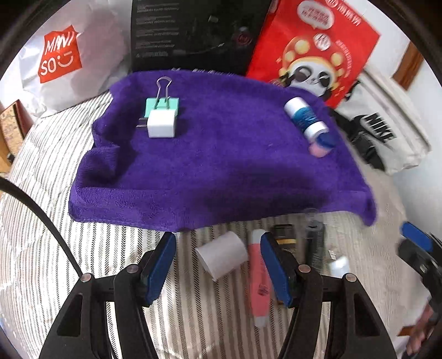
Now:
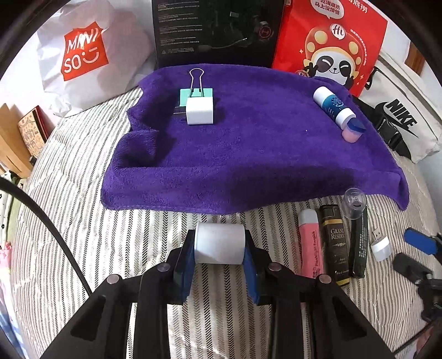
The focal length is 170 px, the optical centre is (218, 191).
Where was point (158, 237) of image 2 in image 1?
[117, 250]
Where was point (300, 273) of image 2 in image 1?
[248, 290]
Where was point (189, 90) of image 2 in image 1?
[155, 100]
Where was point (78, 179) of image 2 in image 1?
[49, 188]
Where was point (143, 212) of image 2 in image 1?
[105, 225]
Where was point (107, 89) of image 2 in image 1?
[80, 92]
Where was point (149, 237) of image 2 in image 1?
[110, 249]
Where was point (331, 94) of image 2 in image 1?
[303, 106]
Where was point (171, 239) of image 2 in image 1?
[129, 252]
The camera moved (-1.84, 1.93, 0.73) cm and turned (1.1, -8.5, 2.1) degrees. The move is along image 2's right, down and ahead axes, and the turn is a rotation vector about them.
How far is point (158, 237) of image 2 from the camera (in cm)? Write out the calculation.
In image 1: (117, 250)
Lens distortion: too large to triangulate
Depth by eye ≈ 12.5 cm
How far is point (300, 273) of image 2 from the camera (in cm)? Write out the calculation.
In image 1: (248, 290)
Lens distortion: too large to triangulate
Depth by eye ≈ 11.3 cm
